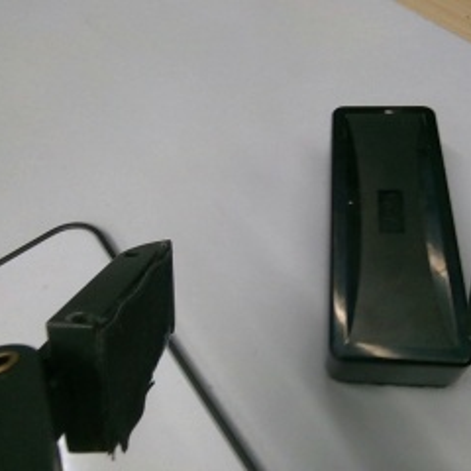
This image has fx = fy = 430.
the black board eraser seen at (x=399, y=338) span across:
4.8 centimetres
the black board eraser seen at (x=399, y=338) distance from viewpoint:
14.7 centimetres
